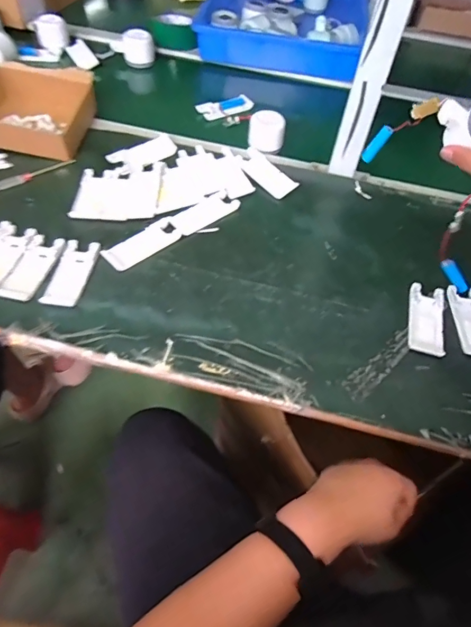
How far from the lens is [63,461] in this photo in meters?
1.10

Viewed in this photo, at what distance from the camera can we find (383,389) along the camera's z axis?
470 mm

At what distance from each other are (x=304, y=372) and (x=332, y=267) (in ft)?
0.57

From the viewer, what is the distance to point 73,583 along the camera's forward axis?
829 millimetres

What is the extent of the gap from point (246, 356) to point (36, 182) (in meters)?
0.42

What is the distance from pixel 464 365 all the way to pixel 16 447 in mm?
1051

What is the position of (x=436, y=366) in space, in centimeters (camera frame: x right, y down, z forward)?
(23.3, 6.2, 49.1)

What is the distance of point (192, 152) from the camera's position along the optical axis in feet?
2.23

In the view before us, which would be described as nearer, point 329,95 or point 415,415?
point 415,415

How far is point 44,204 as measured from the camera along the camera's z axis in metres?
0.60

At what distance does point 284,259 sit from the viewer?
57.8cm

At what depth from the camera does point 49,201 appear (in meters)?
0.61

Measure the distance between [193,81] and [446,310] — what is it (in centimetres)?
73.7

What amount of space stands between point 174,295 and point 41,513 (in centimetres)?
78.0

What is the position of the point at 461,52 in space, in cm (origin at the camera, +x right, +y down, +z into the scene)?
(56.2, -64.9, 105.0)

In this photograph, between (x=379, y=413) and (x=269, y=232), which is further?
(x=269, y=232)

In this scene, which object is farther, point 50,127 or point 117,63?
point 117,63

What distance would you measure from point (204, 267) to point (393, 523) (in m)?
0.37

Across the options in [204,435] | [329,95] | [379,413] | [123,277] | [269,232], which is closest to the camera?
[379,413]

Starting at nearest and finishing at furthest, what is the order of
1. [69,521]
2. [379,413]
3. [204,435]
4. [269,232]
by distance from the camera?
[379,413] < [269,232] < [204,435] < [69,521]

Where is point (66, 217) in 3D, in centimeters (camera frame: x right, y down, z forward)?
(-23.5, -13.4, 59.3)

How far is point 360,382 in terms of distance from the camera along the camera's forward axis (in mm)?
473

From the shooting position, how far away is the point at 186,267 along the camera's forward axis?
22.06 inches
